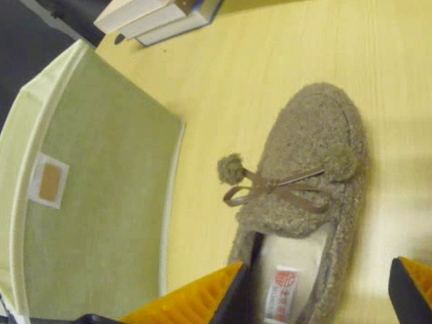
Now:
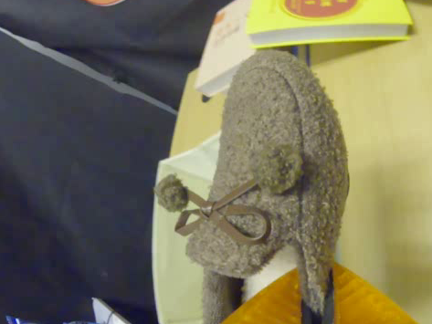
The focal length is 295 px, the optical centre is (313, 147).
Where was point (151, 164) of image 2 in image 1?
hidden
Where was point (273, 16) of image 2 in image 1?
out of view
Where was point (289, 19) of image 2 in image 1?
out of view
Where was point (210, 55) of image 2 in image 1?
out of view
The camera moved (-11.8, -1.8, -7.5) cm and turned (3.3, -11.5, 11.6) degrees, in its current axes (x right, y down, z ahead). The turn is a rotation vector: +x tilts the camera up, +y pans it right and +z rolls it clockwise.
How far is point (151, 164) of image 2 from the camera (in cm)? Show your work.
Same point in image 1: hidden, so can't triangulate
Depth ≈ 95.8 cm
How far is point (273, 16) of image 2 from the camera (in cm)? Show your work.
Same point in image 1: out of view, so can't triangulate
Depth ≈ 43.1 cm
